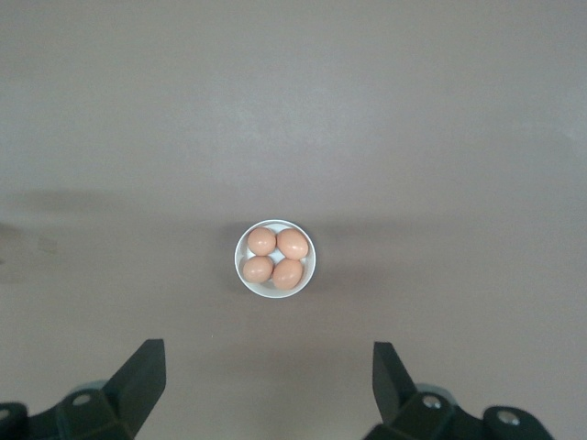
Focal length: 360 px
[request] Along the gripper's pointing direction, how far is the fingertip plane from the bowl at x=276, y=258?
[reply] 385 mm.
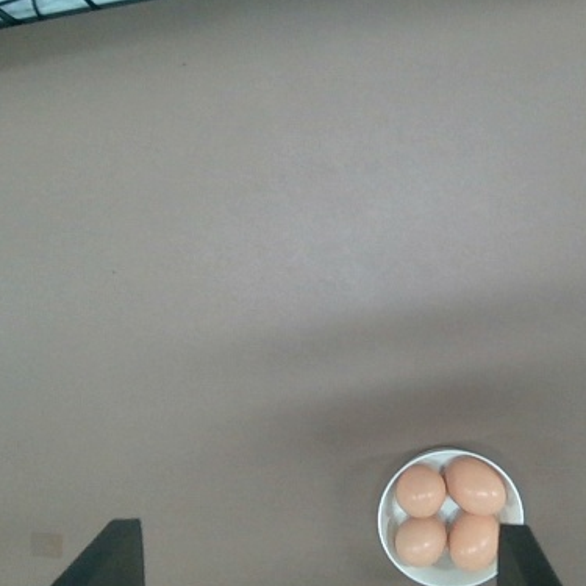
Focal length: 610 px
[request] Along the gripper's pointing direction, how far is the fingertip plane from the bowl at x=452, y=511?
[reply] 343 mm.
